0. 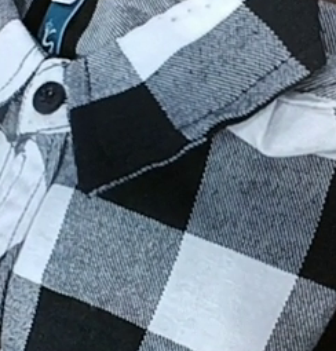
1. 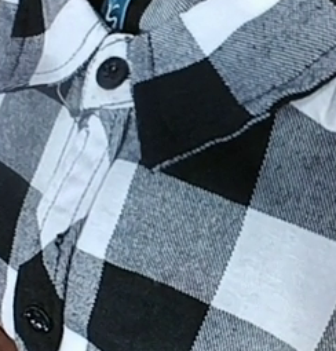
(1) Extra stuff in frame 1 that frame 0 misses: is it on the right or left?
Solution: Left
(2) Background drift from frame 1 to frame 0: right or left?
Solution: Left
